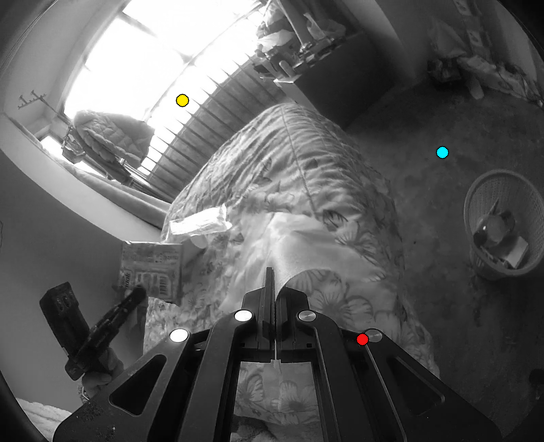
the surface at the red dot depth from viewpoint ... 6.5 cm
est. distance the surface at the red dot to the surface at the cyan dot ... 87.1 cm
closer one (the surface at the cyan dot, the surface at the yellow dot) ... the surface at the cyan dot
